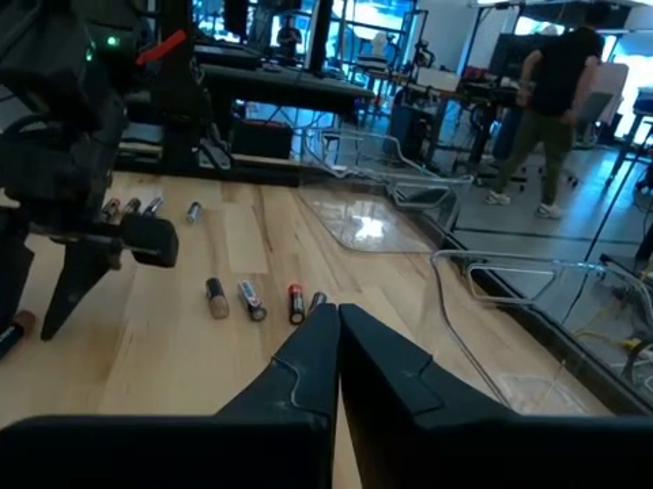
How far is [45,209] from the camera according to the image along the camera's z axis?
31.2cm

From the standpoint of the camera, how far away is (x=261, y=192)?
70.7cm

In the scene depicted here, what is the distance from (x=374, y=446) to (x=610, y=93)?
19.456 feet

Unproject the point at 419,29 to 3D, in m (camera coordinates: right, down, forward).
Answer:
(0.990, -2.312, 4.852)

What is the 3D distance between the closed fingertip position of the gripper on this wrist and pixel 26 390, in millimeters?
261

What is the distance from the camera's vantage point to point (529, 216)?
3.977 meters

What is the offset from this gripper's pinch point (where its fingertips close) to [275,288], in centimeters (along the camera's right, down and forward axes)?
(-5.3, 2.5, 33.5)

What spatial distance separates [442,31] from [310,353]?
17.884 ft

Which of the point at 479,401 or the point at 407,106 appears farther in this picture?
the point at 407,106

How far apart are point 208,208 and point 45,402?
36.9 centimetres

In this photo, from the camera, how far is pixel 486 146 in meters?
5.045

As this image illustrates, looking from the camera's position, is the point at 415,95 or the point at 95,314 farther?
the point at 415,95

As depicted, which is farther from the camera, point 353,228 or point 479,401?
point 353,228

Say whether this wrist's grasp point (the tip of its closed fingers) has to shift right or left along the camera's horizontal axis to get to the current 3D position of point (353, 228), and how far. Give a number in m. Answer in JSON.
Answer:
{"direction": "right", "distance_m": 0.034}

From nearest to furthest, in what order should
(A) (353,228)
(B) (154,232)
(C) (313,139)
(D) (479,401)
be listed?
(D) (479,401)
(B) (154,232)
(A) (353,228)
(C) (313,139)

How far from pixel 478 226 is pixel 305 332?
3627mm

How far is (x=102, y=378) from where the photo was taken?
29.0 centimetres

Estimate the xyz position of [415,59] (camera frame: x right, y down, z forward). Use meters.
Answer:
(0.966, -2.033, 4.956)

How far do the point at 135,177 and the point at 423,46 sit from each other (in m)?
4.922

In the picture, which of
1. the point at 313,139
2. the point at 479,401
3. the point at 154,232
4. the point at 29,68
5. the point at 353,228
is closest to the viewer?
the point at 479,401

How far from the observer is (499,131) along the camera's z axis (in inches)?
190.21

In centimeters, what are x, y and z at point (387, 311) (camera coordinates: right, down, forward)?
(5.9, 6.7, 44.4)

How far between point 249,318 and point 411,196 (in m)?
0.364

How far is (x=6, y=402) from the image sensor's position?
25.6 centimetres

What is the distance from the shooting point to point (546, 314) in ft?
1.534

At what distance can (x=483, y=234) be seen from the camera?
3377 mm

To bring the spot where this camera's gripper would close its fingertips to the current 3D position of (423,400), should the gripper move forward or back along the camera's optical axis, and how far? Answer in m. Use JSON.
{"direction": "back", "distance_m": 0.047}
